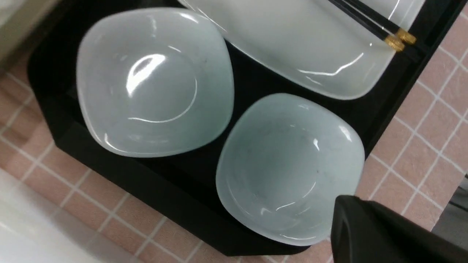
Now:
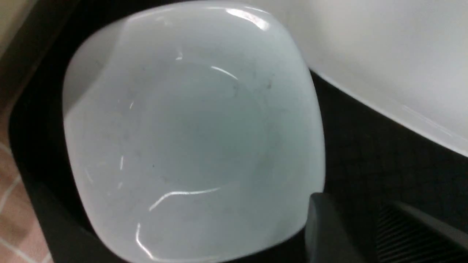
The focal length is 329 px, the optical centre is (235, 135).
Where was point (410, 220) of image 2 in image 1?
on the gripper
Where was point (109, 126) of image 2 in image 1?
[97, 65]
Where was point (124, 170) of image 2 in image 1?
[106, 96]
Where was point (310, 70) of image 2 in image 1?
[225, 38]
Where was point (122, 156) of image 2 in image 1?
[104, 87]
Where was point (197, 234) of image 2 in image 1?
[154, 138]
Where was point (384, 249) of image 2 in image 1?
on the gripper
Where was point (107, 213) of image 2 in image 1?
[95, 118]
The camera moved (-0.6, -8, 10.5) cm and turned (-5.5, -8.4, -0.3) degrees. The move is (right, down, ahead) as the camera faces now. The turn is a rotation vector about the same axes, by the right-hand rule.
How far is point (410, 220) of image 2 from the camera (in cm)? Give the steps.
Same point in image 1: it moves with the camera, so can't triangulate
Depth ~ 9.7 cm
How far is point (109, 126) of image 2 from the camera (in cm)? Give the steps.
Same point in image 1: (97, 65)
Lens distortion: small
With the camera's turn undone = (97, 65) rotated by (5.5, 8.4, 0.3) degrees = (149, 35)
Parallax in y = 35 - 126 = -91 px
Pixels from centre = 35 - 135 = -100 px
Depth = (focal length * move down - pixels from centre * move ahead) / parallax = (329 * (-8) - (-100) * 10.5) / (-91) = (-2632 - (-1050)) / (-91) = -1582 / (-91) = 17.4 cm
